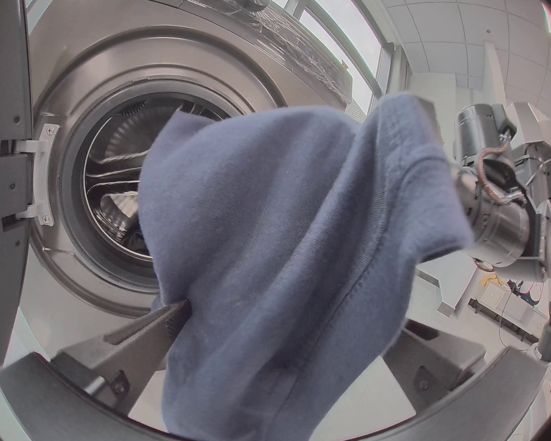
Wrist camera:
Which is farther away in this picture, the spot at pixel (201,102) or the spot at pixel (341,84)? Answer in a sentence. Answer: Comparing the spot at pixel (201,102) with the spot at pixel (341,84), the object at greater depth is the spot at pixel (341,84).
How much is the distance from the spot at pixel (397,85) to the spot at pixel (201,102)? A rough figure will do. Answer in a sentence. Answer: The vector from the spot at pixel (397,85) to the spot at pixel (201,102) has a length of 253 cm.
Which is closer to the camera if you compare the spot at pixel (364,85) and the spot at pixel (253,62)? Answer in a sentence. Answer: Depth-wise, of the spot at pixel (364,85) and the spot at pixel (253,62), the nearer is the spot at pixel (253,62).
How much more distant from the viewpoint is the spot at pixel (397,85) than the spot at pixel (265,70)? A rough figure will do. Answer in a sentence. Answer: Depth-wise, the spot at pixel (397,85) exceeds the spot at pixel (265,70) by 128 cm.
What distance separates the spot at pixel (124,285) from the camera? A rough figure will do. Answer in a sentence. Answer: In camera coordinates, the spot at pixel (124,285) has a depth of 20 cm.
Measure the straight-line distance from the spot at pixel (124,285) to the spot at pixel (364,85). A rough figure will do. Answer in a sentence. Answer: Measured point to point, the spot at pixel (124,285) and the spot at pixel (364,85) are 242 cm apart.
